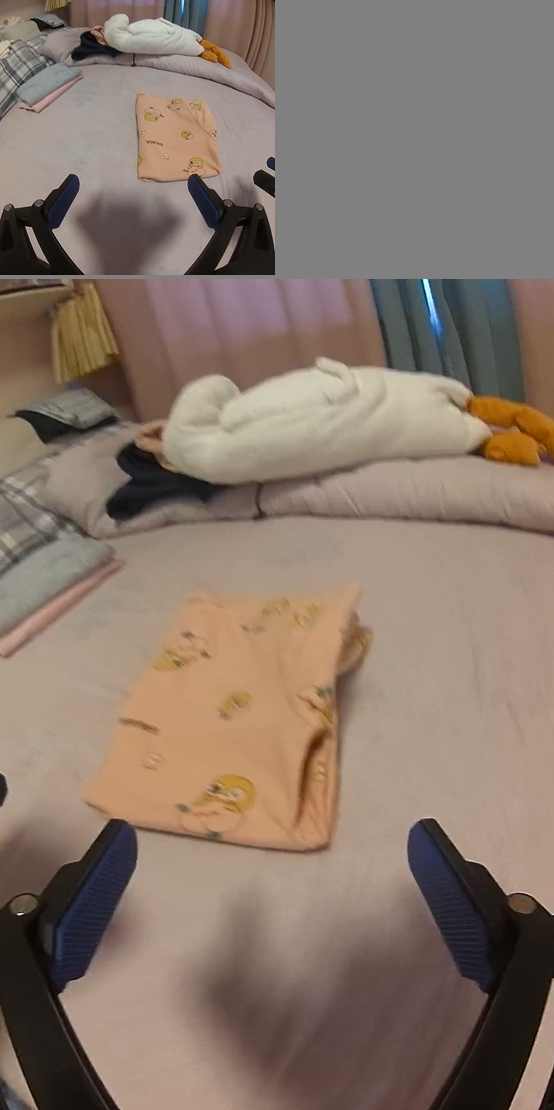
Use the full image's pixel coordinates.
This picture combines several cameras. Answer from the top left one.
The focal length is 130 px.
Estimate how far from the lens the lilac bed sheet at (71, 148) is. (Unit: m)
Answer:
roughly 0.227 meters
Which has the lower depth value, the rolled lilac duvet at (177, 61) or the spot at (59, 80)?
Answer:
the spot at (59, 80)
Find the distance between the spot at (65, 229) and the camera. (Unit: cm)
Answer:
roughly 13.2 centimeters
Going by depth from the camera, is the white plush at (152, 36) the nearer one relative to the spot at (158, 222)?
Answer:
no
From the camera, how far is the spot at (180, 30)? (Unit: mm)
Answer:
roughly 391 millimeters
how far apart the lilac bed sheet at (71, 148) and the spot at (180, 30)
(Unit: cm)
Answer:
roughly 58.5 centimeters
